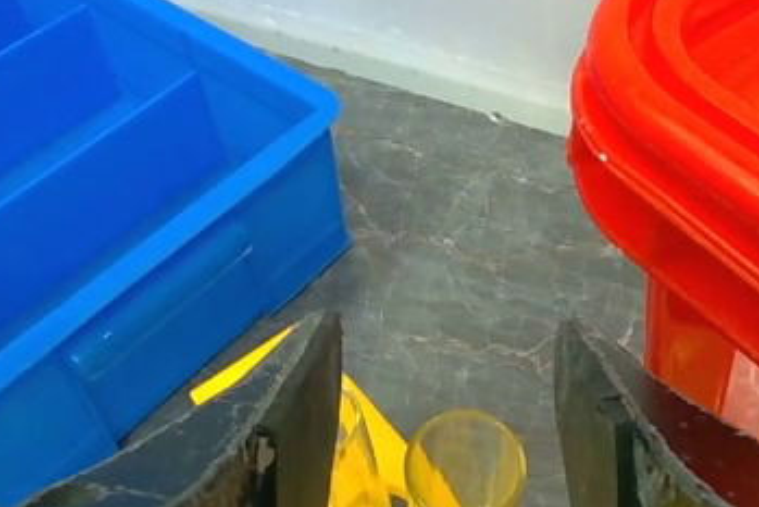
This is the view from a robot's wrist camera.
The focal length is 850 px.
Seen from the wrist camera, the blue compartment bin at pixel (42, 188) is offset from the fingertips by 0.163 m left.
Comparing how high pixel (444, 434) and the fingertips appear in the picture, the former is lower.
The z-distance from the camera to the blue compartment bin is 0.341 m.
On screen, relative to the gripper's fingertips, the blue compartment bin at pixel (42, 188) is higher.
